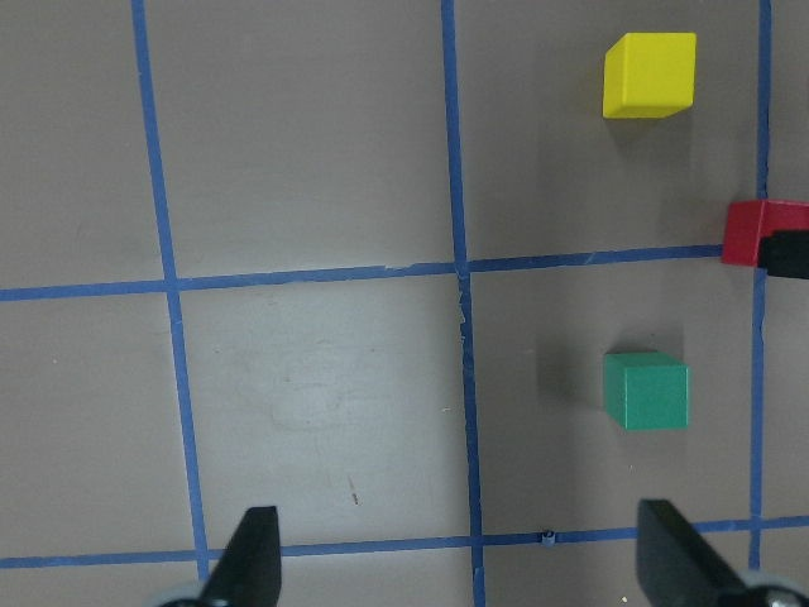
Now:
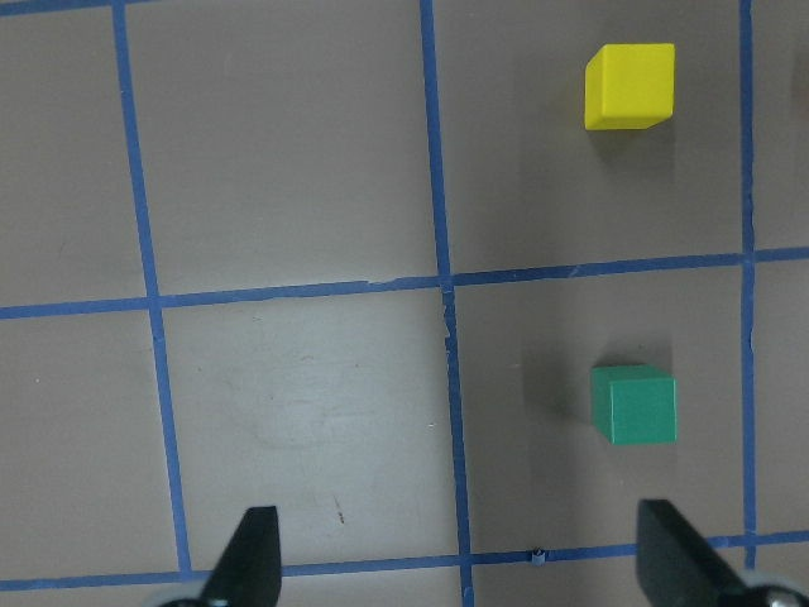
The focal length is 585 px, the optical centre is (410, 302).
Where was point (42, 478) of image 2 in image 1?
[60, 457]
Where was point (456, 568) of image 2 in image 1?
[467, 549]
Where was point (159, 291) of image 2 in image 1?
[177, 274]
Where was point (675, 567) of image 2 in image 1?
on the gripper
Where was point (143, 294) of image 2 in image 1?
[161, 276]
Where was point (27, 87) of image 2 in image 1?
[45, 68]
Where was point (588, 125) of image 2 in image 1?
[606, 114]
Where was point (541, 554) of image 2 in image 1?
[551, 536]
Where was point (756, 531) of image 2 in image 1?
[762, 516]
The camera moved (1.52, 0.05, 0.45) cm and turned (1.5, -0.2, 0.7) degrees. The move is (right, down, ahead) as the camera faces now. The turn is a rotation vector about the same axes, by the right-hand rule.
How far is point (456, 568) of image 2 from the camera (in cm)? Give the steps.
Same point in image 1: (467, 549)
Lens distortion: small
With the camera's turn undone = (467, 549) rotated by (-1.5, 0.2, -0.7) degrees = (473, 567)
Parallax in x = 473 − 456 = 17 px
Pixels from centre = 473 − 410 = 63 px
Depth = (focal length × move right − pixels from centre × move ahead) ÷ parallax = (585 × 1.52 − 63 × 0.45) ÷ 17 = (889.2 − 28.35) ÷ 17 = 860.85 ÷ 17 = 50.6 cm
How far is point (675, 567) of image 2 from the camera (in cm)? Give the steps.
Same point in image 1: it moves with the camera, so can't triangulate
Depth by eye ≈ 12.3 cm
